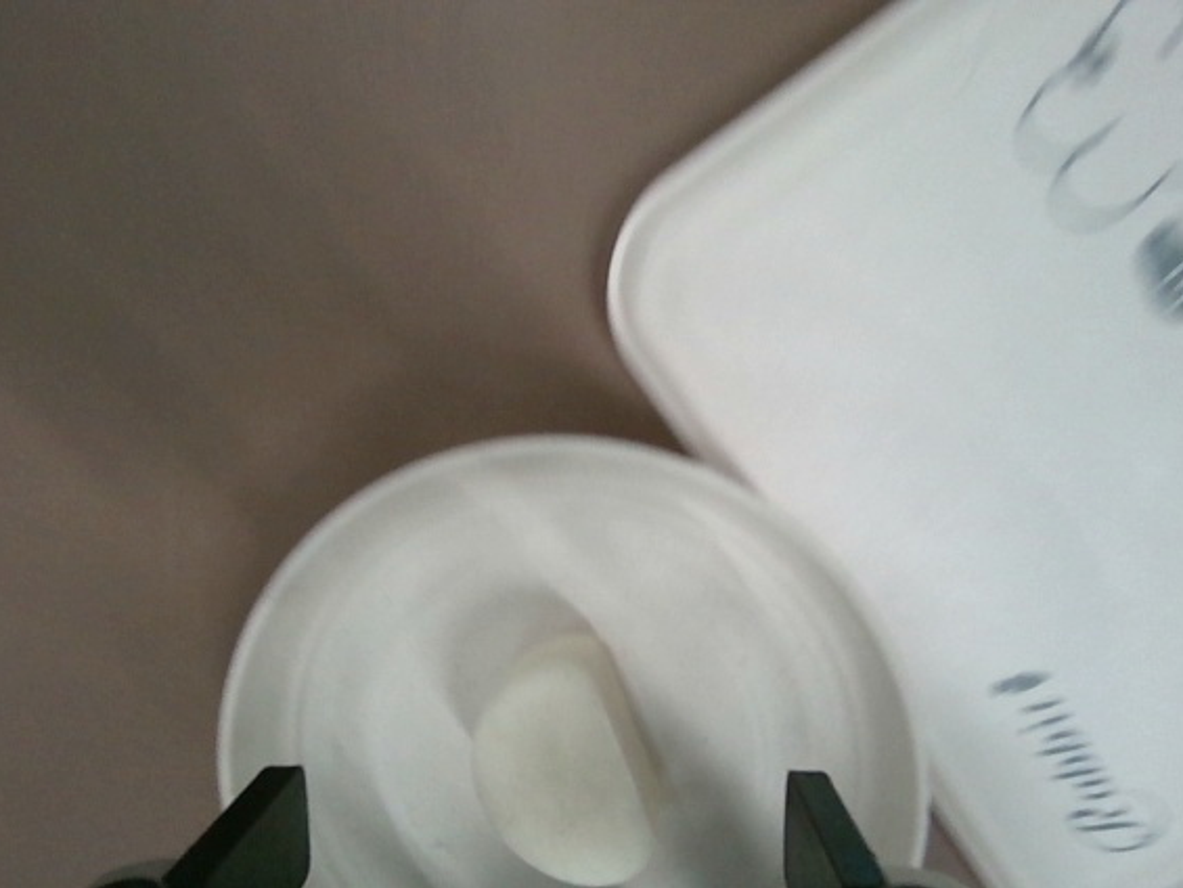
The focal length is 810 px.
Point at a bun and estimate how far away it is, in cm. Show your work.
Position in the image: (557, 767)
Opposite edges: (517, 659), (614, 884)
Size in the image = √((614 - 517)² + (884 - 659)²) = 245 px
Actual size ≈ 6.8 cm
Depth = focal length × actual size / size in the image = 810 × 6.8 / 245 = 22.5 cm
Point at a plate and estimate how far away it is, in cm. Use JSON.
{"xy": [340, 564], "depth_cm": 22.3}
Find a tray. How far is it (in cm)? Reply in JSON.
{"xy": [968, 422], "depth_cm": 22.8}
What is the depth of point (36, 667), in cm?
25.9
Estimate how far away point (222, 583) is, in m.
0.250
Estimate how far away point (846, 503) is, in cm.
23.5
